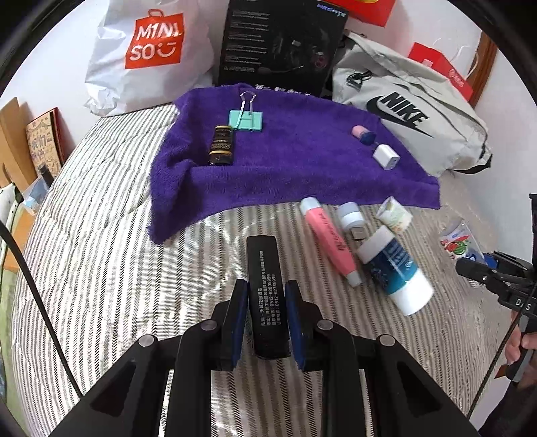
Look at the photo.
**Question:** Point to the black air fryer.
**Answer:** not visible

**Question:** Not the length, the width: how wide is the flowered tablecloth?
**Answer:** not in this picture

**Question:** Point to the pink-and-blue eraser.
**Answer:** (x=362, y=133)

**Question:** Can I get the width of the pink highlighter?
**Answer:** about 0.8 inches

**Question:** What's the depth to the purple towel at (x=295, y=161)?
**Answer:** about 8.6 inches

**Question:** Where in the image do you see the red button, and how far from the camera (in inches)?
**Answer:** not in the image

**Question:** Give the pixel coordinates of the teal binder clip.
**Answer:** (x=247, y=118)

